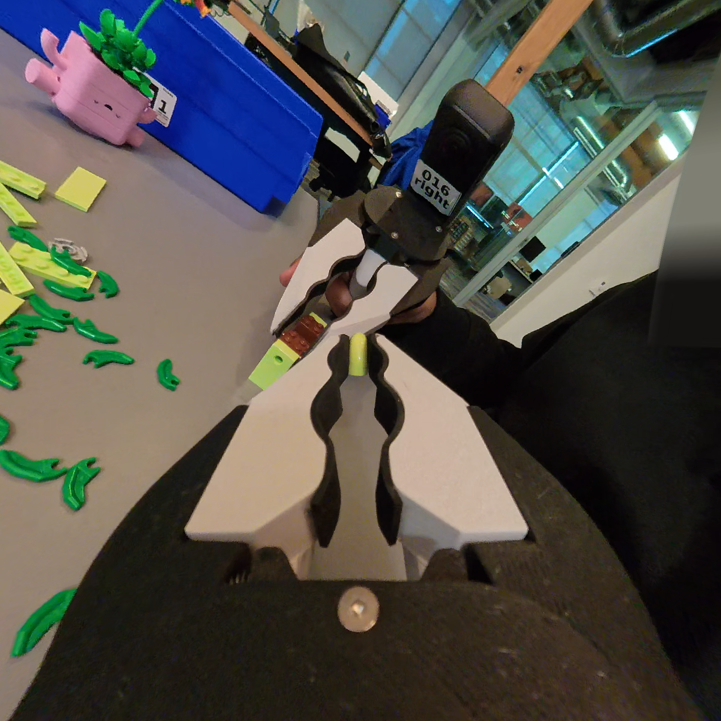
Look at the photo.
<question>how far past point (84, 313) is the blue bin near (220, 96), depth-wise
Give it in m. Roughly is fine.</question>
<answer>roughly 0.16 m</answer>
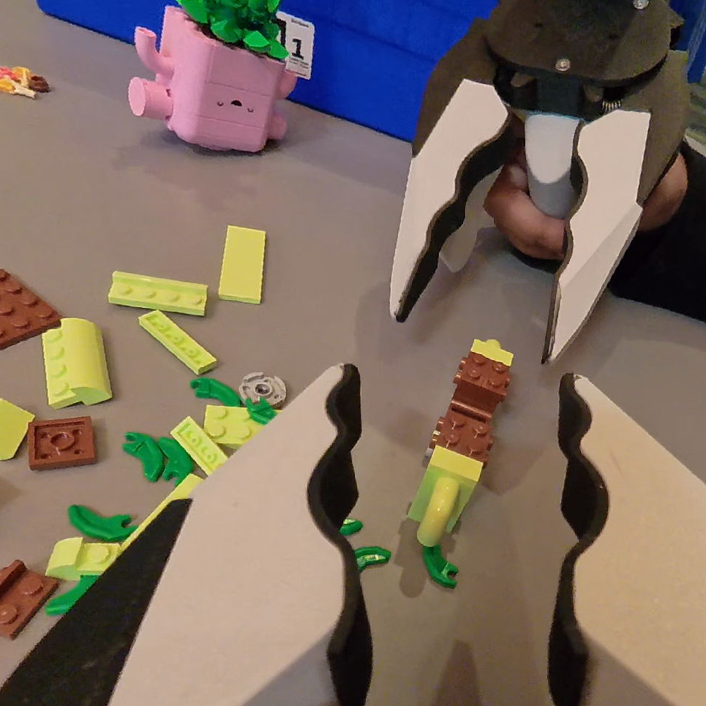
<question>how far past point (625, 407) is the plant near (218, 72), depth-wise
Give it in m. Roughly is fine.</question>
<answer>roughly 0.05 m</answer>
